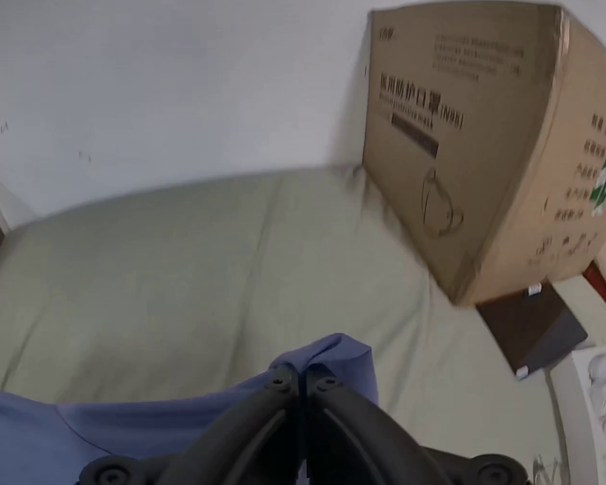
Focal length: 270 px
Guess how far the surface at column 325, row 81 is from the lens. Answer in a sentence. It's about 700 millimeters away.
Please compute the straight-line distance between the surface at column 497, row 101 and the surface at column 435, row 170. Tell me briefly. roughly 201 millimeters
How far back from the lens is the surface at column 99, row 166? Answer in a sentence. The camera is 717 millimeters from the surface at column 99, row 166.
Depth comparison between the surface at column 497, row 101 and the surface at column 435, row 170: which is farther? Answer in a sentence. The surface at column 435, row 170 is the more distant one.
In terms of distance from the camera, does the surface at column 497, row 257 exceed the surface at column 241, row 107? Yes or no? No
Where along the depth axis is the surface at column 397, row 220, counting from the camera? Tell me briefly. 638 millimeters or so.
